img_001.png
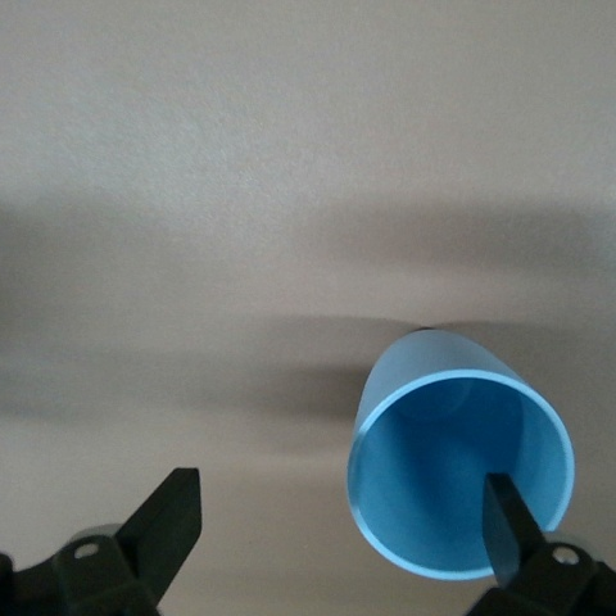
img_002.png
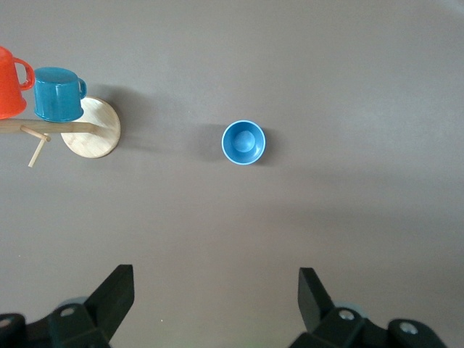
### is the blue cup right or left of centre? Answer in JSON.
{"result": "left"}

